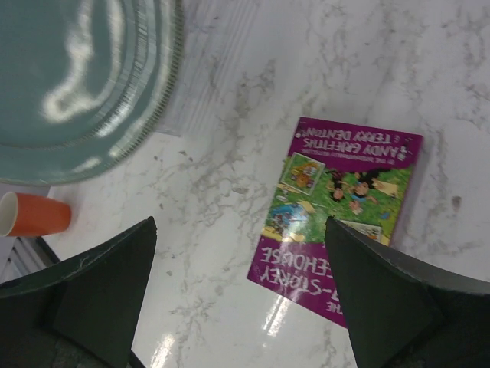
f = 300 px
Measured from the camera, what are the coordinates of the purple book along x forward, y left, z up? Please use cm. (30.9, -10.8, 1.3)
